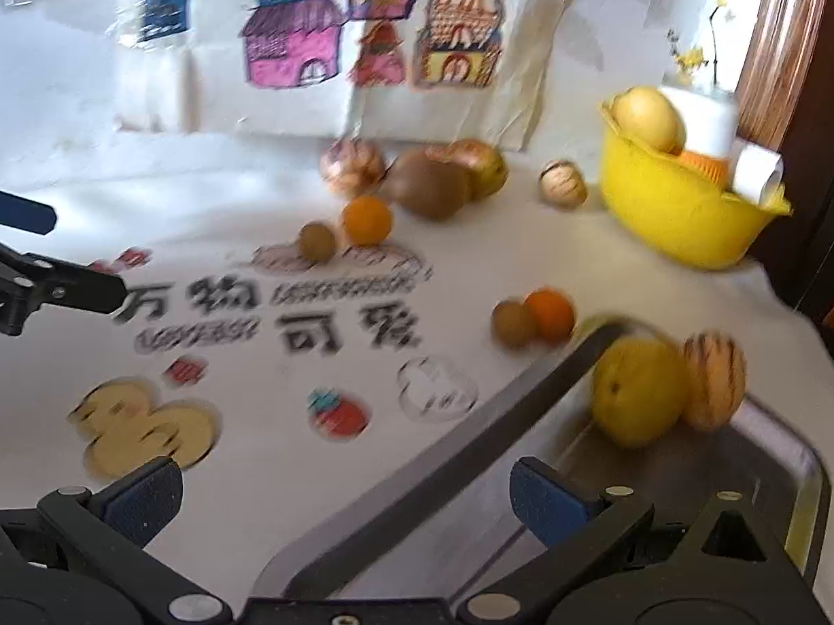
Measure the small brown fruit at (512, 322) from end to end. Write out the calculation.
Real span ≈ 2.9 cm
Endpoints: (500, 302), (526, 345)
Span in the image = √((526 − 500)² + (345 − 302)²) = 50 px
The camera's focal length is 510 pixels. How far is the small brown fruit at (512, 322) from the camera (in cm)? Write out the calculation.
Depth = focal length × real span ÷ span in the image = 510 × 2.9 ÷ 50 = 29.6 cm
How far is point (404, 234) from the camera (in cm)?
36.8
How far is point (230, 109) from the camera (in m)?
0.36
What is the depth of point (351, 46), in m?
0.35
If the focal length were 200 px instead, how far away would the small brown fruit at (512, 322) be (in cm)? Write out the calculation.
Depth = focal length × real span ÷ span in the image = 200 × 2.9 ÷ 50 = 11.6 cm
